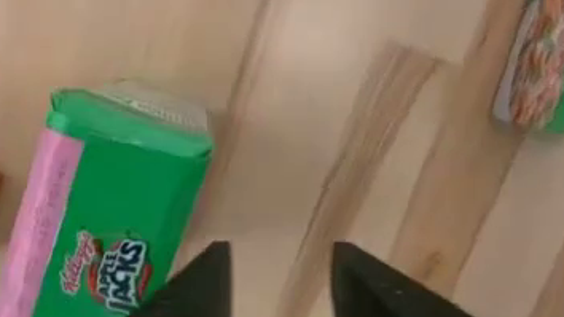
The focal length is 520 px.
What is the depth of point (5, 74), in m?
0.232
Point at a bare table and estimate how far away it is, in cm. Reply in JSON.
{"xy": [278, 313], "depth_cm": 26.3}
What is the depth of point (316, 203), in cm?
25.3
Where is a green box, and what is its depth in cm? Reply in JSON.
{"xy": [104, 226], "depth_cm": 12.2}
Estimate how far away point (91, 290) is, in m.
0.125
